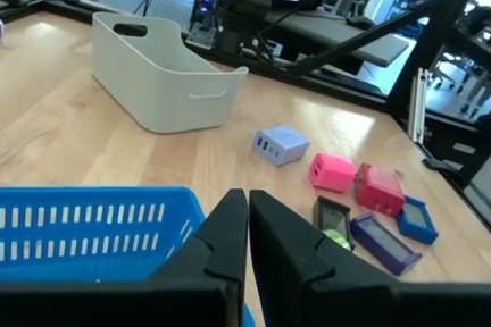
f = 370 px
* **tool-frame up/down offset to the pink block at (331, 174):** Down: 0.13 m
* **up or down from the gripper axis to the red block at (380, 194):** Down
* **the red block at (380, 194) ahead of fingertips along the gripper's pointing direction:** 0.27 m
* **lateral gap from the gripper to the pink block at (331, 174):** Right: 0.12 m
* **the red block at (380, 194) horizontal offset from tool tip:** Right: 0.18 m
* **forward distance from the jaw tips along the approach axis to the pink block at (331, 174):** 0.28 m
